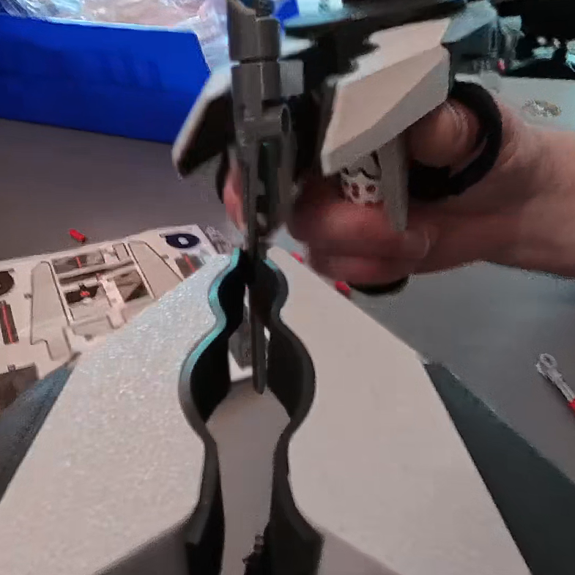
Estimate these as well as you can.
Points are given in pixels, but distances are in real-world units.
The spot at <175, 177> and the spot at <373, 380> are 0.420 m apart.
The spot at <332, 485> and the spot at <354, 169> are 0.169 m apart.
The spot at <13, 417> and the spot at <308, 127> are 0.161 m apart.
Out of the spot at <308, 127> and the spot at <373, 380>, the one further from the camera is the spot at <308, 127>.
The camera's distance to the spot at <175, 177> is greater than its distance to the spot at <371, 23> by 0.261 m.
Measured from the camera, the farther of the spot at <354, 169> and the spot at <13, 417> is the spot at <354, 169>.
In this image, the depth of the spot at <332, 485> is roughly 0.074 m.
